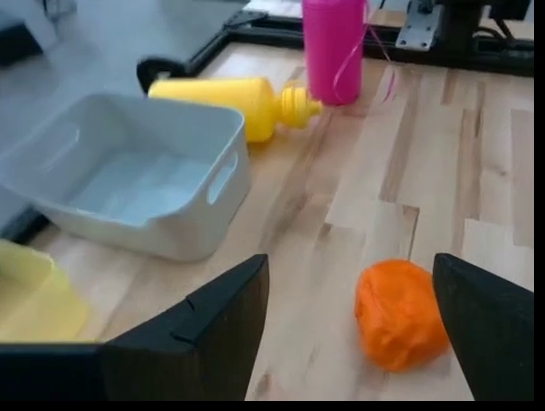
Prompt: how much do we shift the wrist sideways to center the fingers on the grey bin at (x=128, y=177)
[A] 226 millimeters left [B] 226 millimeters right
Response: A

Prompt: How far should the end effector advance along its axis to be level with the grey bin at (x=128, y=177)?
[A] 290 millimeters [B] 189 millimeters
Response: A

